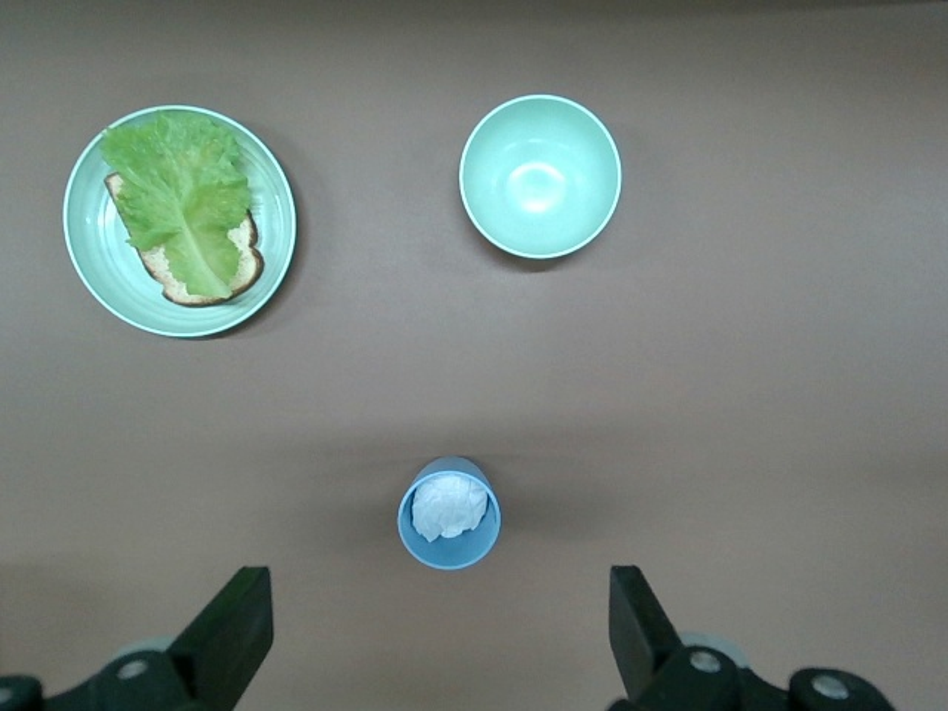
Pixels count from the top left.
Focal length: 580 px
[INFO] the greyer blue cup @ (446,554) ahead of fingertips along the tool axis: 30.3 centimetres
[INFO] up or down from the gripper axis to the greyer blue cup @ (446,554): Down
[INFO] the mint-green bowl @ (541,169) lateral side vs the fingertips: Right
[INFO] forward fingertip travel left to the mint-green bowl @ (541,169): 36.9 centimetres
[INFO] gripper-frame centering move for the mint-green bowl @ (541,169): 6.6 centimetres right; 20.3 centimetres up
